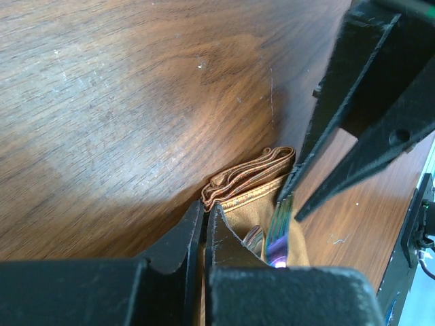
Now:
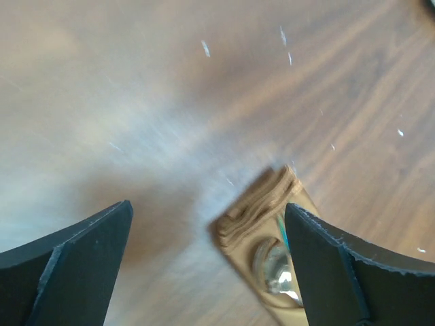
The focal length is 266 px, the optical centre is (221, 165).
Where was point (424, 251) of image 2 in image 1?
[358, 204]
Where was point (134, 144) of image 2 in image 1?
out of view
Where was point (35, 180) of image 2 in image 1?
out of view
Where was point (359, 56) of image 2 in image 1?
out of view
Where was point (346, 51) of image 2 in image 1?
out of view
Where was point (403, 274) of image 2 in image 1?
on the gripper
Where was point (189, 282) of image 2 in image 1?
[120, 206]
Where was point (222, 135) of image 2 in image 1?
out of view
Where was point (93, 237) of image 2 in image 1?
on the gripper
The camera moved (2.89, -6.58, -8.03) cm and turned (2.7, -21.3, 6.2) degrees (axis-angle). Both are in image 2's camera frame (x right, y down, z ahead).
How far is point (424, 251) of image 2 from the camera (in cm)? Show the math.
In image 1: (358, 204)
Lens distortion: small
Without the rotation = (358, 204) rotated by (-2.7, 21.3, -6.2) degrees = (531, 206)
Shift in x = 531 - 424 = 107 px
Pixels from centre = 531 - 221 = 310 px
Depth = (focal length · move right - pixels from centre · move ahead) / shift = (266 · 2.89 - 310 · (-8.03)) / 107 = (768.74 - (-2489.3)) / 107 = 3258.04 / 107 = 30.4 cm
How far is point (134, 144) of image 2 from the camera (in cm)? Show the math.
In image 1: out of view, so can't triangulate
Depth by eye ≈ 20.2 cm
